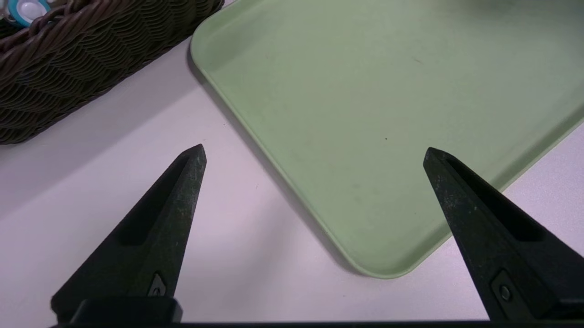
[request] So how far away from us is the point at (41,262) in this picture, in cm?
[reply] Approx. 23 centimeters
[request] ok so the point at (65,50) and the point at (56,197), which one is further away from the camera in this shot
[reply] The point at (56,197)
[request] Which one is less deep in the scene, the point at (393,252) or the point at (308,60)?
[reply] The point at (393,252)
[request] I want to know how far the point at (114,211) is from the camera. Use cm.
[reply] Approx. 23 centimeters
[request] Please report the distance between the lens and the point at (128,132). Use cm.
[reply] Approx. 25 centimeters
